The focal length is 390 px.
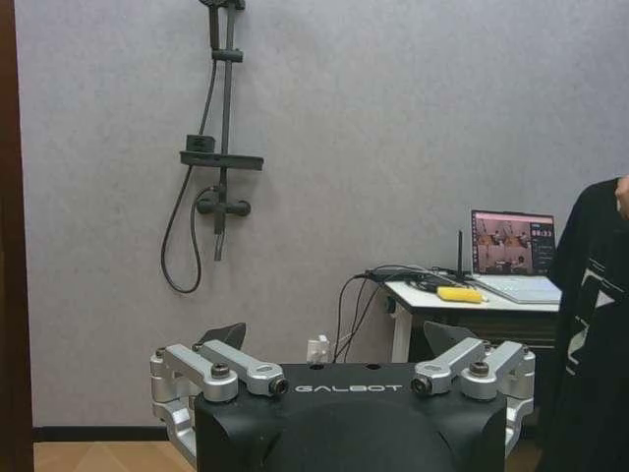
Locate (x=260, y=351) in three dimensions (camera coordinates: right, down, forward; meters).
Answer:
(-0.222, 0.440, 1.538)

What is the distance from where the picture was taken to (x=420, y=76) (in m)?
1.47

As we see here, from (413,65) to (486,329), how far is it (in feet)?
3.25

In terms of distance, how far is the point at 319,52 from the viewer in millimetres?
1421

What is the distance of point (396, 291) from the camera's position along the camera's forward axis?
117.0 centimetres

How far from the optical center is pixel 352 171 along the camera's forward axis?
1.49 m

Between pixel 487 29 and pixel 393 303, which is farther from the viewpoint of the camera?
pixel 487 29

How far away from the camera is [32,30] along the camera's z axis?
4.310 feet

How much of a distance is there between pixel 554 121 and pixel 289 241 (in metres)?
1.17

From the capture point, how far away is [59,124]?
1.36 meters

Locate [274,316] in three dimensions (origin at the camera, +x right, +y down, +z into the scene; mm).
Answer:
(-166, 297, 1529)

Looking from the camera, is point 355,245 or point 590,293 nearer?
point 590,293

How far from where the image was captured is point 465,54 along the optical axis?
147.6 centimetres

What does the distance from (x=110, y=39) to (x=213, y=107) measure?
41.5cm

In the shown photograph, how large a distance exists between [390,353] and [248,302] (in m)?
0.61

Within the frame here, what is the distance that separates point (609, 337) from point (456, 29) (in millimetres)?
1256

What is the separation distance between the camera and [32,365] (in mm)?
1450

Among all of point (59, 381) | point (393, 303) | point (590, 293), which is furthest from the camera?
point (59, 381)

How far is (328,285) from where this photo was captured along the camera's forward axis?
153.7cm

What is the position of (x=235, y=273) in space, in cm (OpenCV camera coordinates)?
(-31.3, 12.7, 149.1)

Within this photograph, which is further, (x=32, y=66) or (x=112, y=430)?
(x=112, y=430)

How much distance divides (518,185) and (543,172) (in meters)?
0.12

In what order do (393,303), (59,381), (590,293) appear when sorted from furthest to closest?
(59,381) > (393,303) > (590,293)
